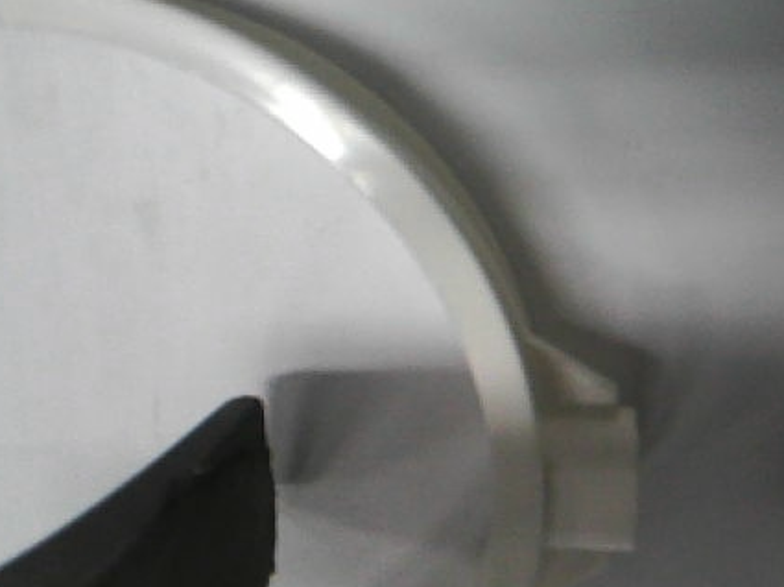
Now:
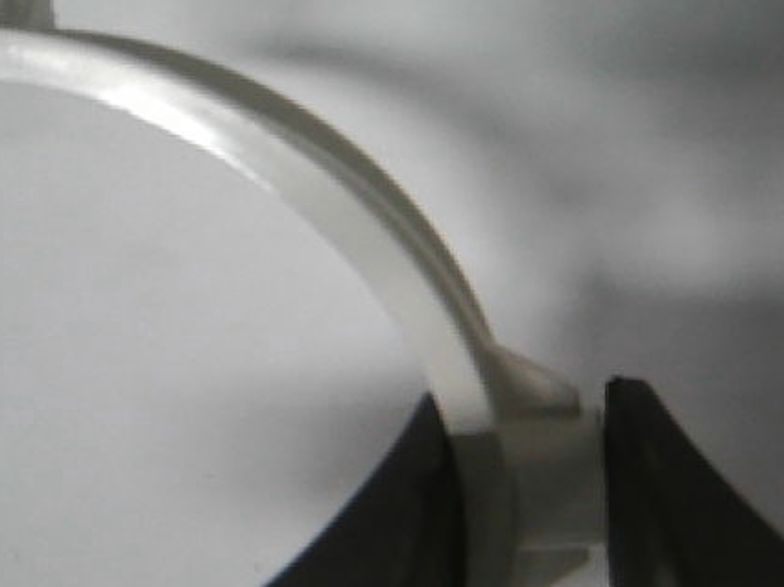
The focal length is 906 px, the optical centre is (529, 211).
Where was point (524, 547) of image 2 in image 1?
on the gripper
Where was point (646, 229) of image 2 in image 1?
out of view
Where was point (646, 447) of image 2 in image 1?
on the gripper
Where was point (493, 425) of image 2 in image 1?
moved
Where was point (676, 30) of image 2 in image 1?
out of view
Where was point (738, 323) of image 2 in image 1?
out of view
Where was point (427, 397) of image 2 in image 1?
on the gripper
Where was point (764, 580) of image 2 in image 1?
on the gripper
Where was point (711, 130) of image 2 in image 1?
out of view
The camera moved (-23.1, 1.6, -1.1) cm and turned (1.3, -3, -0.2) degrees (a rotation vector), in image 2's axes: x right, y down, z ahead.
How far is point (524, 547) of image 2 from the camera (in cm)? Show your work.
Same point in image 1: it moves with the camera, so can't triangulate
Estimated depth ≈ 10.4 cm
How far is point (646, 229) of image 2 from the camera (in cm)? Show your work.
Same point in image 1: out of view, so can't triangulate
Estimated depth ≈ 15.3 cm
